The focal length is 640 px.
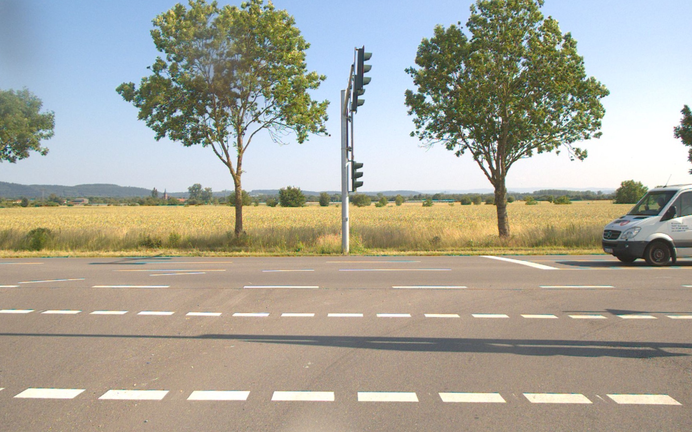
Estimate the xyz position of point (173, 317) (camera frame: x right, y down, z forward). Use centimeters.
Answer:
(-243, 136, 898)

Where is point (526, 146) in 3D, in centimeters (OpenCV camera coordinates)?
(966, -354, 3415)

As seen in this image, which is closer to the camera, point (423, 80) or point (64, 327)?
point (64, 327)

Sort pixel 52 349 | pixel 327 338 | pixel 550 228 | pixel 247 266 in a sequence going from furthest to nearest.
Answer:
1. pixel 550 228
2. pixel 247 266
3. pixel 327 338
4. pixel 52 349

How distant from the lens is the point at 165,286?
1272 centimetres

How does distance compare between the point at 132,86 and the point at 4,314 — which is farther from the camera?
the point at 132,86

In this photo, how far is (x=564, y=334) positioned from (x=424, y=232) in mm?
29340

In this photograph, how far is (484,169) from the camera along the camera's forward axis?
34.6 m

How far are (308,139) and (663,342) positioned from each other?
2858cm

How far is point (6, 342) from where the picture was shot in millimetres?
7141

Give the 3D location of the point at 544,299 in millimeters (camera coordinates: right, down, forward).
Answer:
(3408, 1364, 10994)

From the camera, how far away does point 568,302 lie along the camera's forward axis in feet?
34.9

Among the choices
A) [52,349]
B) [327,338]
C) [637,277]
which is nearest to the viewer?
[52,349]

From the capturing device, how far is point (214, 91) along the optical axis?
35.3m

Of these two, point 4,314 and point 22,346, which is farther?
point 4,314

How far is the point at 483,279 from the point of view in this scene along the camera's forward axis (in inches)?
563

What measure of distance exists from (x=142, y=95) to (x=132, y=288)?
2014 cm

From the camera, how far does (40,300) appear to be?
34.9ft

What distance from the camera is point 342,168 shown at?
2502 cm

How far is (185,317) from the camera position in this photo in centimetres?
898

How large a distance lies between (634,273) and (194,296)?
10691 millimetres

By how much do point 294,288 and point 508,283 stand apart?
450 centimetres

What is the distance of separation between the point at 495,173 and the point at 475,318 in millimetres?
26066
